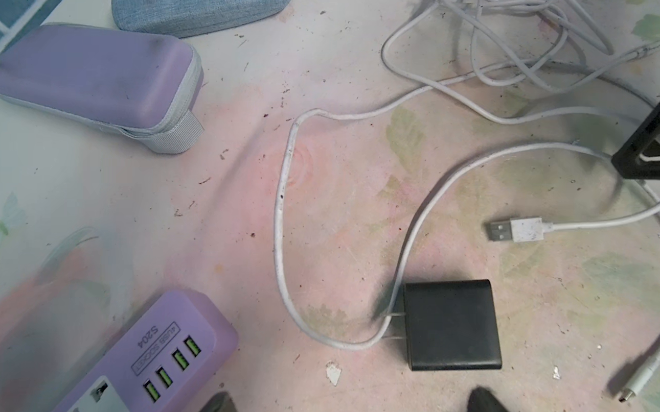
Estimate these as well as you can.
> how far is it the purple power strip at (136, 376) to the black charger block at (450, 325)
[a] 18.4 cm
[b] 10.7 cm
a
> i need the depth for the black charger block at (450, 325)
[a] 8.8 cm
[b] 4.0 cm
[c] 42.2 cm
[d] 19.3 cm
d
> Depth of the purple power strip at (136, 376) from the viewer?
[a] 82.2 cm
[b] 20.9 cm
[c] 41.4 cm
b
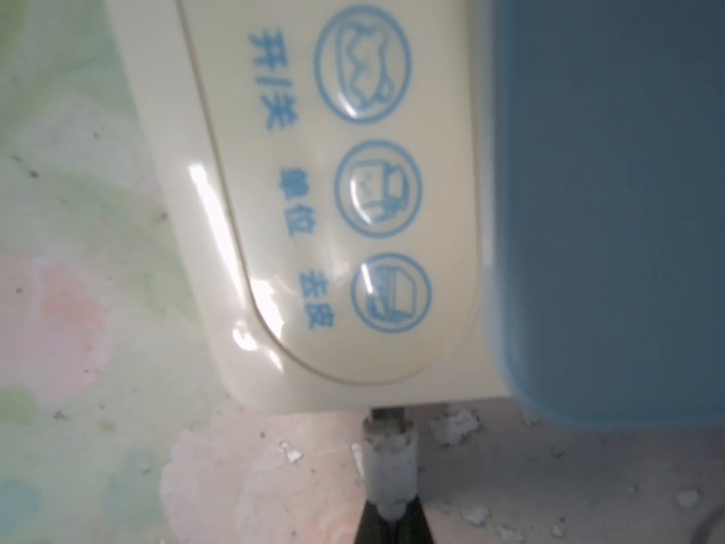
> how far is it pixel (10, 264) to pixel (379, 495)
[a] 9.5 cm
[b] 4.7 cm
a
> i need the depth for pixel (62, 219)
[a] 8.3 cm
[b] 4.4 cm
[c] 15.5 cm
a
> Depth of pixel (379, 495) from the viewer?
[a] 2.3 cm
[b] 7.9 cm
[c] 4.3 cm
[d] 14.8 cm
b
